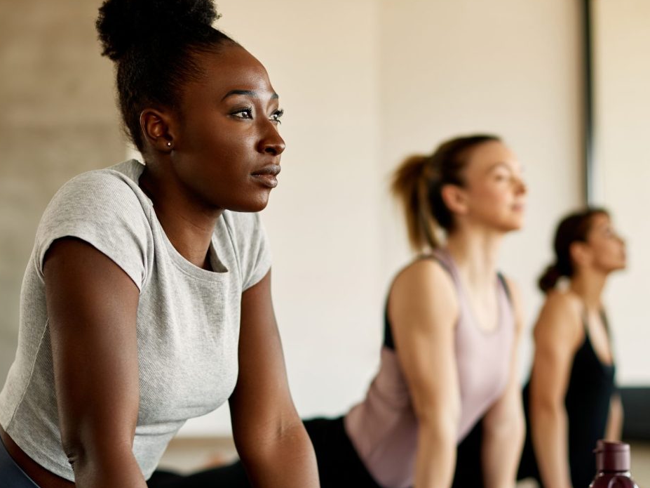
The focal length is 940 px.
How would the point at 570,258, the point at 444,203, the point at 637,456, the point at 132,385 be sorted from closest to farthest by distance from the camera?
the point at 132,385 < the point at 444,203 < the point at 570,258 < the point at 637,456

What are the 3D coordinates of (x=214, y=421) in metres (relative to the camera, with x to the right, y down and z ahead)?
(-0.51, 0.82, 4.36)

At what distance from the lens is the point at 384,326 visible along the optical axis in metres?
1.92

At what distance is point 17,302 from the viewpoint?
13.5 feet

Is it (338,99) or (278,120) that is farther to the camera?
(338,99)

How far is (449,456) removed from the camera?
1723 millimetres

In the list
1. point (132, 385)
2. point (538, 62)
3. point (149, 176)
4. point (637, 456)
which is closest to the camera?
point (132, 385)

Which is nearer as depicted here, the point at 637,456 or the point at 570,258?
the point at 570,258

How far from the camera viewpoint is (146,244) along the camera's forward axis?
0.97 meters

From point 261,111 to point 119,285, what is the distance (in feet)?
0.83

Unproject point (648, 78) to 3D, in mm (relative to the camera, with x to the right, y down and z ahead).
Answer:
(1689, -864, 4883)

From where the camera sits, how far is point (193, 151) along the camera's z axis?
1010 mm

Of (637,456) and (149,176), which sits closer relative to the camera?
(149,176)

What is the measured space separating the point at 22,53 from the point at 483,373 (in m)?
3.16

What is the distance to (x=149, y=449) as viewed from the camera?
108cm

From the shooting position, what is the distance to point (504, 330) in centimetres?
190

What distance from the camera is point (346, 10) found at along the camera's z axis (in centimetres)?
480

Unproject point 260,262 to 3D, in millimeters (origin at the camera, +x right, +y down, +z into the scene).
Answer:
(-79, 23, 1147)

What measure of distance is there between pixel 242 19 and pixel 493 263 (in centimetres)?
291

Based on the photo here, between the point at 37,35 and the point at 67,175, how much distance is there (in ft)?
2.15

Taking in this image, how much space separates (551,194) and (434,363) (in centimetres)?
363

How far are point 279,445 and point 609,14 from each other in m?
4.68

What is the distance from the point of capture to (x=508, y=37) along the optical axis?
5242 mm
